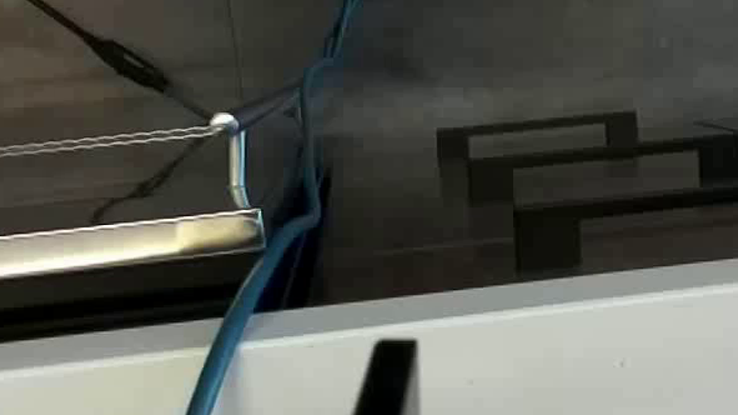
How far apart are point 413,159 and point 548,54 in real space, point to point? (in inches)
Straight line: 14.0 inches.

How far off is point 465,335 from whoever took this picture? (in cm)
That's 36.6 centimeters.

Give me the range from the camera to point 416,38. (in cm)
190.4 centimeters.

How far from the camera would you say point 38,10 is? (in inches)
It's 75.3 inches away.

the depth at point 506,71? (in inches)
It's about 75.3 inches away.

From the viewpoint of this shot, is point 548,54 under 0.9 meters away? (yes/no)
no

